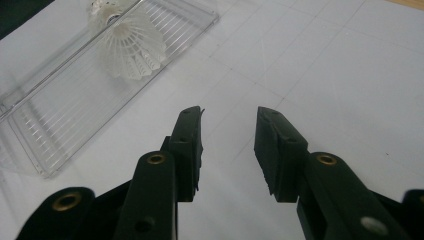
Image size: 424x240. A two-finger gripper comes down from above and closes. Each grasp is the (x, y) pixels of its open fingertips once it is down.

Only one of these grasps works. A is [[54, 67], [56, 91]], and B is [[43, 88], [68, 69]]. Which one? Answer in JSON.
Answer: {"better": "A", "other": "too_narrow"}

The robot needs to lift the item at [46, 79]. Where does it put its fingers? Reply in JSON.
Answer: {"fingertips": [[58, 64], [64, 79]]}

